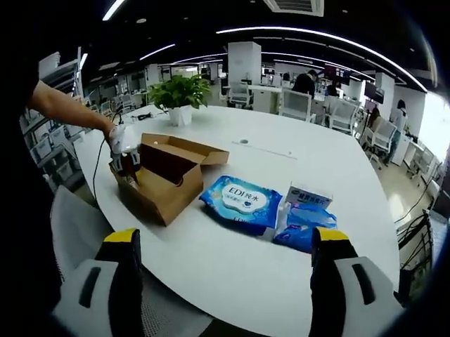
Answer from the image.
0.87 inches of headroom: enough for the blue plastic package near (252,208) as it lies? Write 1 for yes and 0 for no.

0

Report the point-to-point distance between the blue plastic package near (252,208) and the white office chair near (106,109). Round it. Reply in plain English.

distance from the blue plastic package near (252,208) to the white office chair near (106,109) is roughly 242 inches

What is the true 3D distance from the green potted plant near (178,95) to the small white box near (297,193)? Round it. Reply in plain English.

In the real scene, the green potted plant near (178,95) and the small white box near (297,193) are separated by 28 inches, point to point.

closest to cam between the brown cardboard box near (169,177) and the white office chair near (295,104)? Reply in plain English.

Comparing the brown cardboard box near (169,177) and the white office chair near (295,104), the smaller distance from the camera belongs to the brown cardboard box.

